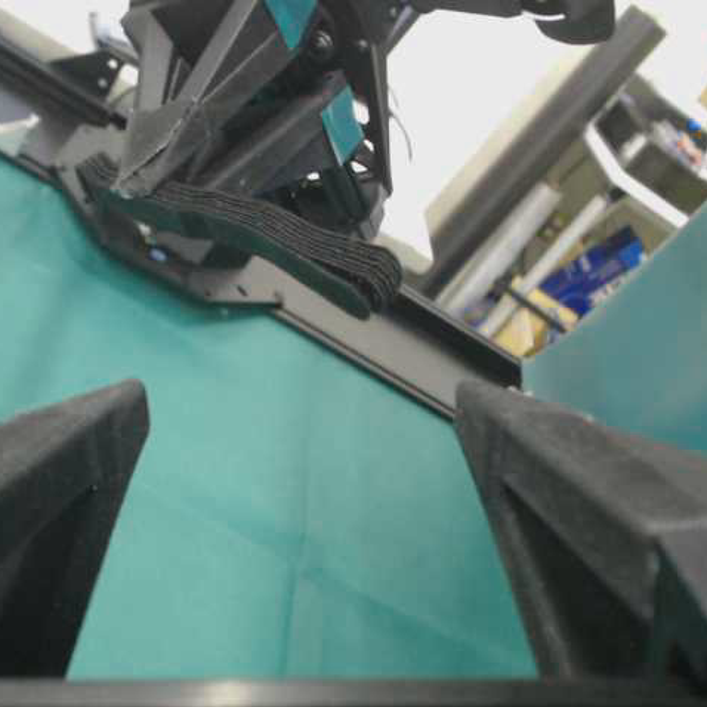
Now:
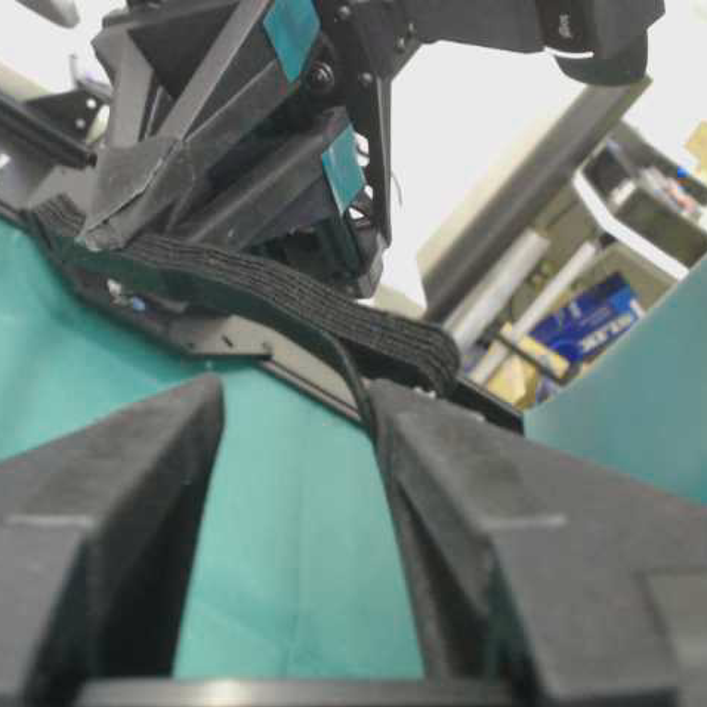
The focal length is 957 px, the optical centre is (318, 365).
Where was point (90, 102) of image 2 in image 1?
[112, 63]
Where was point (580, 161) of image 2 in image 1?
[592, 114]
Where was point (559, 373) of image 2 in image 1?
[568, 326]
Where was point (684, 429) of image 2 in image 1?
[667, 373]
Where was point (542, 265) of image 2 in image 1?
[554, 218]
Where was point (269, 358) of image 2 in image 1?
[281, 307]
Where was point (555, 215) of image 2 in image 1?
[567, 168]
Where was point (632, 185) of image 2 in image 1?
[643, 139]
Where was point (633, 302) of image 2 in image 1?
[643, 255]
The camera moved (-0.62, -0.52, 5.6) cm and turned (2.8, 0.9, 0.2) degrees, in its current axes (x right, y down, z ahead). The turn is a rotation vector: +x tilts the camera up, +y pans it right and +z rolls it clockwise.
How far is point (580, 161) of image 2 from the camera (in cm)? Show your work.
Match in image 1: (592, 114)
Lens distortion: small
Corrected for the turn = (592, 114) rotated by (-2.8, -0.9, -0.2) degrees = (572, 163)
Parallax in x = 572 - 580 = -8 px, too small to triangulate
Estimated depth ≈ 267.1 cm
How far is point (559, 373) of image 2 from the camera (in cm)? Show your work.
Match in image 1: (568, 326)
Lens distortion: small
Corrected for the turn = (568, 326) rotated by (-2.8, -0.9, -0.2) degrees = (552, 372)
Parallax in x = 552 - 559 = -7 px, too small to triangulate
Estimated depth ≈ 270.3 cm
